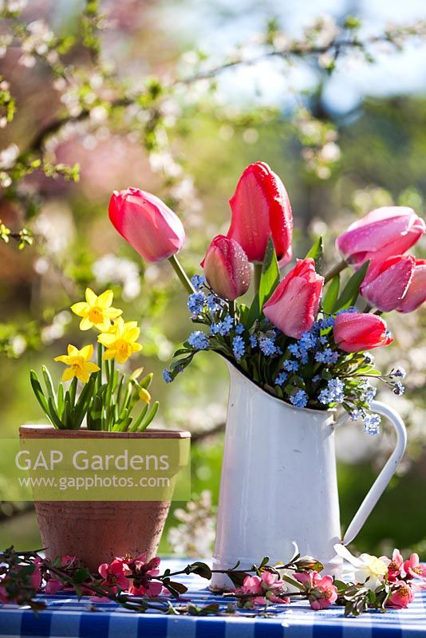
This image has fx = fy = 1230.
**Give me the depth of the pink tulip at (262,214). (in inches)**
The distance from the camera to the pink tulip at (262,214) is 34.5 in.

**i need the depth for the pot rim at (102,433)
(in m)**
The pot rim at (102,433) has a depth from the camera of 0.846 m.

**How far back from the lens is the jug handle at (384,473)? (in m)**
Relative to the camera, the jug handle at (384,473) sits at a depth of 0.870 m.

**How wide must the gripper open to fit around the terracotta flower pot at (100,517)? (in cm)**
The terracotta flower pot at (100,517) is roughly 12.6 cm across.

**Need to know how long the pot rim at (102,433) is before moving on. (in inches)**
The estimate for the length of the pot rim at (102,433) is 4.7 in.

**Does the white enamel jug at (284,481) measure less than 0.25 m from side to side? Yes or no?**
Yes

